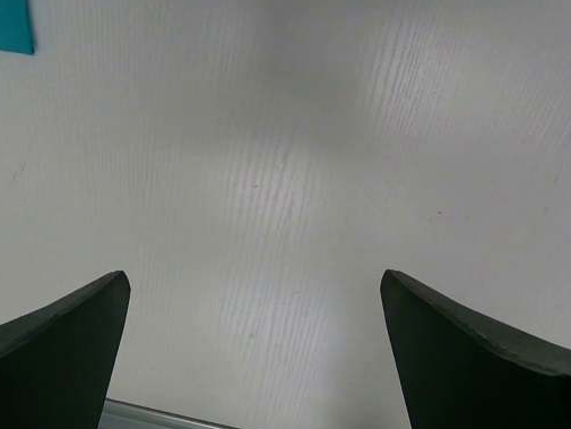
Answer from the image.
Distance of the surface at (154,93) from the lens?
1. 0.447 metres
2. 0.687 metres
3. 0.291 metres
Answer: 3
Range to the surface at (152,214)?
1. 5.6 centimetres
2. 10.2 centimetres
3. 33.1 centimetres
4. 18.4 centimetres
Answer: 3
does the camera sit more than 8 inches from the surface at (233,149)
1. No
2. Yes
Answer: 2
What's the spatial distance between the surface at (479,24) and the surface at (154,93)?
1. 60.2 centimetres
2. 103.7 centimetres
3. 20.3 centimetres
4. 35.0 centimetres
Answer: 3
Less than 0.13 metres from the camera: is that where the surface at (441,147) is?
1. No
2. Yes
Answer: 1
